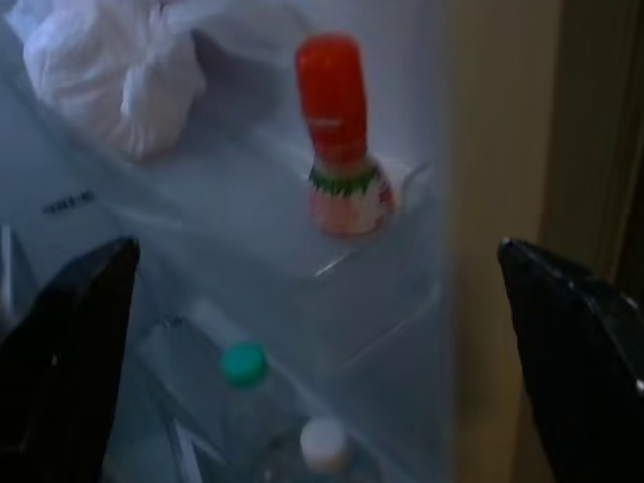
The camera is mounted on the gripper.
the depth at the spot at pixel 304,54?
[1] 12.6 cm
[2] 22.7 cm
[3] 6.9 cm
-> [2] 22.7 cm
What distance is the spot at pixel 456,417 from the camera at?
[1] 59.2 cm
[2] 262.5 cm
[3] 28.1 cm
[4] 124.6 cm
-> [3] 28.1 cm
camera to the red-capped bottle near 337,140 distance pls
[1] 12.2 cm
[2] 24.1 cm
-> [2] 24.1 cm
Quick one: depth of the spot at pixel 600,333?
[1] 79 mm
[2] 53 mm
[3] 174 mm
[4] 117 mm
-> [1] 79 mm
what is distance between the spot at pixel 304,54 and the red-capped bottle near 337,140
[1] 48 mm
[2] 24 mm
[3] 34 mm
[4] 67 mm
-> [3] 34 mm
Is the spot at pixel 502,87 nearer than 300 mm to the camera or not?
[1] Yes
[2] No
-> [1] Yes
